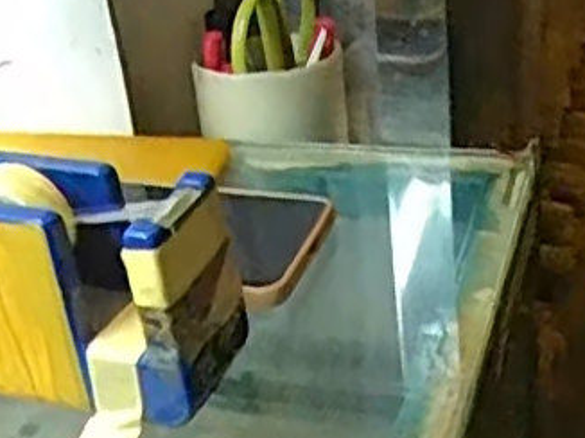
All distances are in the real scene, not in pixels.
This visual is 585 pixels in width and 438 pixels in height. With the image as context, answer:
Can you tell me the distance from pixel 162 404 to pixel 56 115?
0.817ft

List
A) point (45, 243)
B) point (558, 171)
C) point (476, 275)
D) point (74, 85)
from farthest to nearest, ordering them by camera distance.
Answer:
1. point (558, 171)
2. point (74, 85)
3. point (476, 275)
4. point (45, 243)

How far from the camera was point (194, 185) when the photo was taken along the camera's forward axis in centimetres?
34.0

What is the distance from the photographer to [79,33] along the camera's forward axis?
0.521 metres

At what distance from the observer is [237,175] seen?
529mm

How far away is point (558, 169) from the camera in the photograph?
3.090 ft

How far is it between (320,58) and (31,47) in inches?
5.84

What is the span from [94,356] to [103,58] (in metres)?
0.219

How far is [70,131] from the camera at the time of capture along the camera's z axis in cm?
55.3

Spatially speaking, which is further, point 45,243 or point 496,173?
point 496,173

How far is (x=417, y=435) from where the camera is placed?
0.341 meters

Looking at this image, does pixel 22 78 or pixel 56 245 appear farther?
pixel 22 78

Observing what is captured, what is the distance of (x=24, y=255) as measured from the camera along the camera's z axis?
13.32 inches

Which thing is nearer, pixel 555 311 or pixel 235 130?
pixel 235 130

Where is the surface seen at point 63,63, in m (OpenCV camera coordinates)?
(-0.116, -0.079, 0.534)

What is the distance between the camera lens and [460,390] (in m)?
0.358

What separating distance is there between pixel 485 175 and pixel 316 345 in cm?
19.2

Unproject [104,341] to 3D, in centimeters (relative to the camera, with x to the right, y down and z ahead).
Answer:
(-6.3, 4.1, 34.8)

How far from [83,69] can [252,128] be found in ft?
0.298

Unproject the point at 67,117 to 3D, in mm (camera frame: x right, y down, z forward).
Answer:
(-118, -53, 549)

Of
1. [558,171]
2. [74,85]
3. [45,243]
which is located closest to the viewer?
[45,243]

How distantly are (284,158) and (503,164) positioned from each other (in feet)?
0.356

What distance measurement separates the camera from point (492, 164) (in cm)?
49.1
